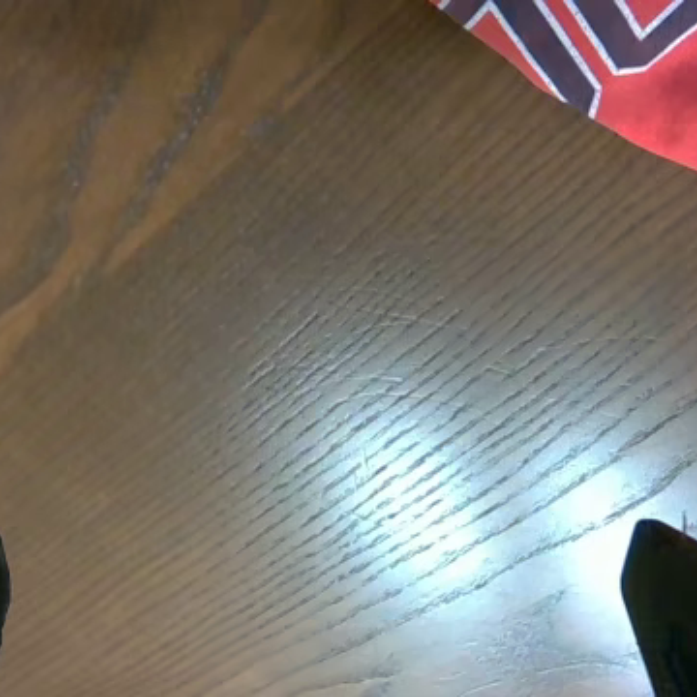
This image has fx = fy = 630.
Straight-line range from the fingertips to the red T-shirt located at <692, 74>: 151 mm.
